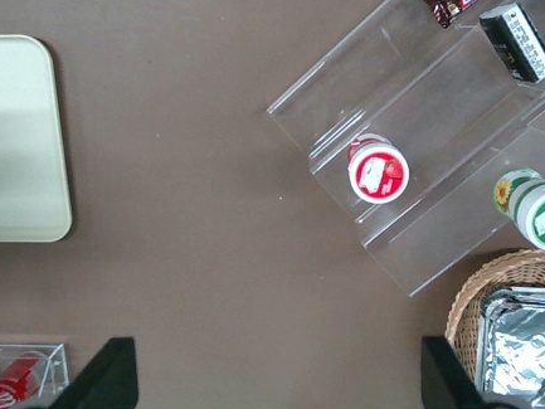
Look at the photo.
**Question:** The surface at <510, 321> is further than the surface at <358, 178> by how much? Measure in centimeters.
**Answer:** 15.8

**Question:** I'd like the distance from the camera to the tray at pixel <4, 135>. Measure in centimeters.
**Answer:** 62.8

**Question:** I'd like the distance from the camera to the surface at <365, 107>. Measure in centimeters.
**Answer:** 56.9

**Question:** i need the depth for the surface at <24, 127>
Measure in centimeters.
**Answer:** 62.2

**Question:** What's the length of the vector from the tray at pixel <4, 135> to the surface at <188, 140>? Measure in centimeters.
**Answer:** 22.1

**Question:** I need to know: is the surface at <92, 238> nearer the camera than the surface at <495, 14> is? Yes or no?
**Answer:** No

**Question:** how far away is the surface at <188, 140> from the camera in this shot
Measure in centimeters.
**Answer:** 60.5

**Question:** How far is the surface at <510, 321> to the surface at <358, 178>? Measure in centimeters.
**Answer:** 30.2

